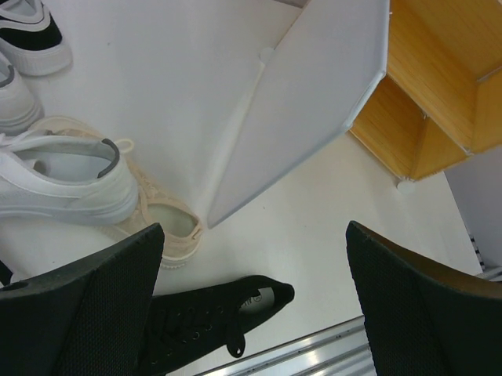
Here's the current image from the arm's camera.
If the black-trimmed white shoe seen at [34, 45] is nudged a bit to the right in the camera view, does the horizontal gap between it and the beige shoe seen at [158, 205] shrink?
yes
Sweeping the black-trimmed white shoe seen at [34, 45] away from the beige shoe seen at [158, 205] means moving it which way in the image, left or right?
left
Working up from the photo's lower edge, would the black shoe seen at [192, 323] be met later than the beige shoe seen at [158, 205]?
no
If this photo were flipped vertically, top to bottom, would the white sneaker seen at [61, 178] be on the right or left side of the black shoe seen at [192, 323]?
left
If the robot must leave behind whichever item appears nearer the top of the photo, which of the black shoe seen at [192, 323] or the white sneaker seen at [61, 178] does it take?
the black shoe
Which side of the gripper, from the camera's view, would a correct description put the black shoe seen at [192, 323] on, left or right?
left
